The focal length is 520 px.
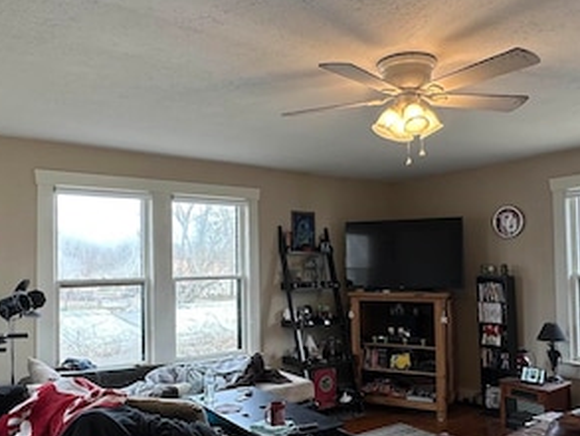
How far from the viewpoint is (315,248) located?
19.0ft

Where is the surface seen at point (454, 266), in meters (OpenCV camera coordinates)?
(1.71, 0.52, 5.42)

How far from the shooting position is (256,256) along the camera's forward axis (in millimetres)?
5331

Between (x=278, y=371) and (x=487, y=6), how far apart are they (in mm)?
3710

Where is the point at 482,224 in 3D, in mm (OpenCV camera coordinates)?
(2033, 87, 5553)

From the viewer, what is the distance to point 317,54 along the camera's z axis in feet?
8.38

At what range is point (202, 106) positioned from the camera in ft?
11.0

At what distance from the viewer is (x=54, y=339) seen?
13.5 feet

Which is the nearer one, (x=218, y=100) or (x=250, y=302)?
(x=218, y=100)

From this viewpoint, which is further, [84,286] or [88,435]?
[84,286]

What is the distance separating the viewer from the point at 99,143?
4.32m

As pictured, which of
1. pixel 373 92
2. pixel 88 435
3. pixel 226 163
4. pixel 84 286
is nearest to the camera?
pixel 88 435

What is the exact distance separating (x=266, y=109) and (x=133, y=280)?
83.3 inches

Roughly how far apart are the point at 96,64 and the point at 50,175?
1844mm

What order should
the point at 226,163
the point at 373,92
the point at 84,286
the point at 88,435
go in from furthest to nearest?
the point at 226,163
the point at 84,286
the point at 373,92
the point at 88,435

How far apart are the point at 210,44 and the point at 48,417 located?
6.13 feet

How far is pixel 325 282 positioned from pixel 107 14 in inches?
161

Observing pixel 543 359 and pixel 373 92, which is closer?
pixel 373 92

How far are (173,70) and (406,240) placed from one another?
143 inches

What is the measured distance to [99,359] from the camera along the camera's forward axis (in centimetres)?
439

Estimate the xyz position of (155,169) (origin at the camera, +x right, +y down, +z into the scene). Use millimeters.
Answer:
(-1221, -427, 4745)

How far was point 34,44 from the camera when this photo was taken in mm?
2432

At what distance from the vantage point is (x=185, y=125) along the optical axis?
12.5ft
